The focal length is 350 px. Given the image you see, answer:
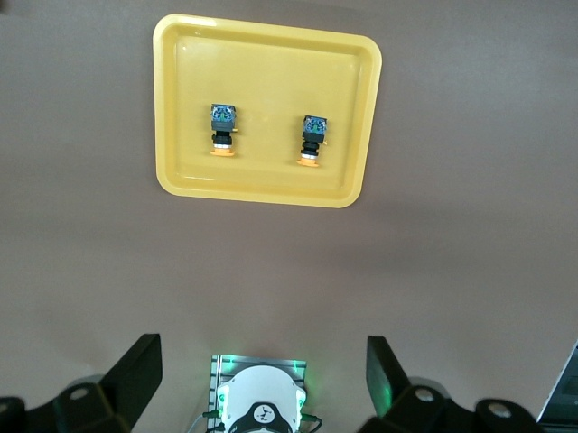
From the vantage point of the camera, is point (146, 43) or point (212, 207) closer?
point (146, 43)

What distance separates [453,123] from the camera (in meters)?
0.579

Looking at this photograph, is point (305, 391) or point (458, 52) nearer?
point (458, 52)

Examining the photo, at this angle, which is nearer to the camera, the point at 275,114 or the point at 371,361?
the point at 371,361

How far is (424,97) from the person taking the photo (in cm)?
56.4

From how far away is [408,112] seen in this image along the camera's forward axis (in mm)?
570

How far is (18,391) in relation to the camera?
2.346 feet

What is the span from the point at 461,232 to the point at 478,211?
4.8 cm

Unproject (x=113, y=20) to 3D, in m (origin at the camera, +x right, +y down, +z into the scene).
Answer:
(-0.260, -0.289, 0.506)

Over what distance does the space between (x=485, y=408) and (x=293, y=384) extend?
0.693 metres

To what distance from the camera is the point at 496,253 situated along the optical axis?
664mm

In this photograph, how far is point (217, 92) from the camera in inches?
21.48

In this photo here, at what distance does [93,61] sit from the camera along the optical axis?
0.522 metres

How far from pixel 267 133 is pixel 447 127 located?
30.0 cm

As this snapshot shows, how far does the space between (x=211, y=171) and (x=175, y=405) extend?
1.718 ft

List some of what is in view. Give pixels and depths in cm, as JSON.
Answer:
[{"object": "yellow tray", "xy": [262, 192], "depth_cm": 58.1}]

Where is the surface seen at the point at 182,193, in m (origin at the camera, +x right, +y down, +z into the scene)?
(-0.176, -0.040, 0.568)

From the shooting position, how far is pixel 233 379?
711 mm
